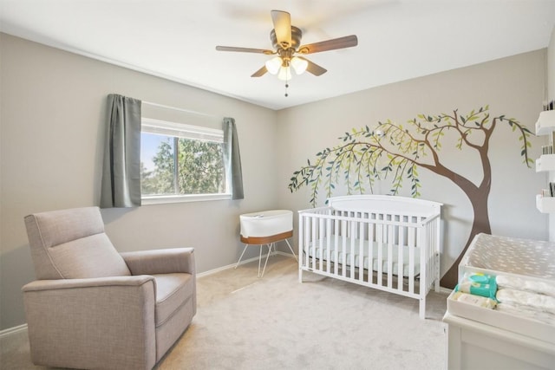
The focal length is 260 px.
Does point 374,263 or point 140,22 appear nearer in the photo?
point 140,22

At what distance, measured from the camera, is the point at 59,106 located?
2.22 meters

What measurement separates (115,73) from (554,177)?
381cm

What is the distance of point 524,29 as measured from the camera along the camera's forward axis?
195cm

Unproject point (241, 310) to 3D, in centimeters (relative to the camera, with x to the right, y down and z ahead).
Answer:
(-33, 115, 236)

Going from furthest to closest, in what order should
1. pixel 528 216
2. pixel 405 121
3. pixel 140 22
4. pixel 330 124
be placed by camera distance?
pixel 330 124
pixel 405 121
pixel 528 216
pixel 140 22

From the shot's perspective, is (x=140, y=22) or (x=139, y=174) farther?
(x=139, y=174)

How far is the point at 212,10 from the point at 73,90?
1.52 meters

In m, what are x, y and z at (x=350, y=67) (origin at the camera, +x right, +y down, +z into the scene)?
(0.73, -1.18, 2.58)

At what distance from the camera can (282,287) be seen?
2881 millimetres

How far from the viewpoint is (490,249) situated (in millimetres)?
1729

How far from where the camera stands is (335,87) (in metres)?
3.19

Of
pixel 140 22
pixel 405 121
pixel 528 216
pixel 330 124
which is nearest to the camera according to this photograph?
pixel 140 22

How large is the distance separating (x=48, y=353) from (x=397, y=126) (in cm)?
358

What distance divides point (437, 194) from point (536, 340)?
224 cm

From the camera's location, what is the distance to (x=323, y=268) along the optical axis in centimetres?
296

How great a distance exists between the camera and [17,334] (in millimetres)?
2020

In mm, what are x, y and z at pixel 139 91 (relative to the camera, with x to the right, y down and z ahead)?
(-1441, -976, 2697)

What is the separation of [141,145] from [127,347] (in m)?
1.97

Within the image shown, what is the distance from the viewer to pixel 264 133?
13.3 ft

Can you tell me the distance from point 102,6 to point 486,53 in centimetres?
307

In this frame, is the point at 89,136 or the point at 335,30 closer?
the point at 335,30

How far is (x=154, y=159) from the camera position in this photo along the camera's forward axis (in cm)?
291
